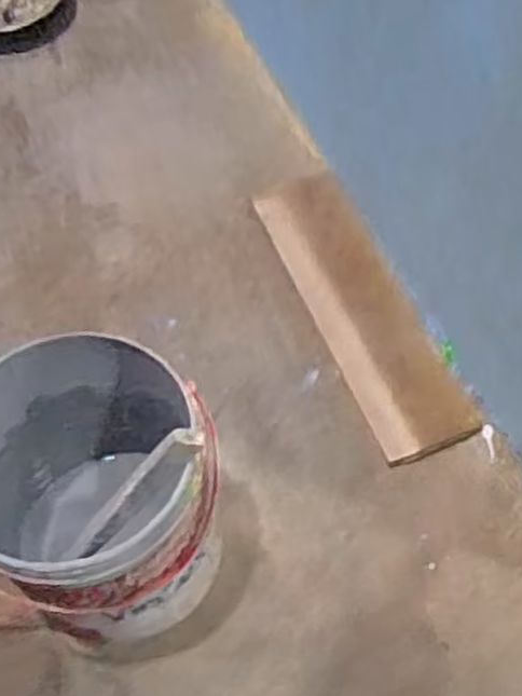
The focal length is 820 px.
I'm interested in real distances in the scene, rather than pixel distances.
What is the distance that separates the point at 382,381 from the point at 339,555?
0.181 metres

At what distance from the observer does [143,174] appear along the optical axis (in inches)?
38.71

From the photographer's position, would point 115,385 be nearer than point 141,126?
Yes

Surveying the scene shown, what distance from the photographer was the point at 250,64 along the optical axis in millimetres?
1077

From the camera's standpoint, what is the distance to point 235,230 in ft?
3.001

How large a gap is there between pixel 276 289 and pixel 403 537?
0.298 metres

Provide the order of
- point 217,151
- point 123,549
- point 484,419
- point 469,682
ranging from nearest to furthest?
point 123,549, point 469,682, point 484,419, point 217,151

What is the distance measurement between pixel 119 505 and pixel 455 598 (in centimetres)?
30.2

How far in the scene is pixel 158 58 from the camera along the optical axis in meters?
1.097

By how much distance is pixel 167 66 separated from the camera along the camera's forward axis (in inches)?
42.96

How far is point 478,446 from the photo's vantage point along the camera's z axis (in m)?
0.751

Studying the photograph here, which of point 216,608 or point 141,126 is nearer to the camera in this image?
point 216,608

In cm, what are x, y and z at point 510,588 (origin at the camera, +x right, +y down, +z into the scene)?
(21.7, 20.8, 67.9)

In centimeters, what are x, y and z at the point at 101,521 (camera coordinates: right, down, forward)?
(-11.3, 12.5, 58.9)

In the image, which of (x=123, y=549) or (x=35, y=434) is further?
(x=35, y=434)

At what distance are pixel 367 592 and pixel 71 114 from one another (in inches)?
27.02

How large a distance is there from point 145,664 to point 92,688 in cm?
4.5

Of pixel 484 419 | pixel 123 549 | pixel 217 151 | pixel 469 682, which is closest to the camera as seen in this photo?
pixel 123 549

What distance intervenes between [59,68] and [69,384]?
58.0cm

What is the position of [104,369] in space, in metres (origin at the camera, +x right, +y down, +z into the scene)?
(-0.119, 0.019, 0.650)

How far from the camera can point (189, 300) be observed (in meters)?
0.875

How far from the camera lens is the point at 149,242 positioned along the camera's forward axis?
0.924 meters

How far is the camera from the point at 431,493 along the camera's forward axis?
72.6 centimetres
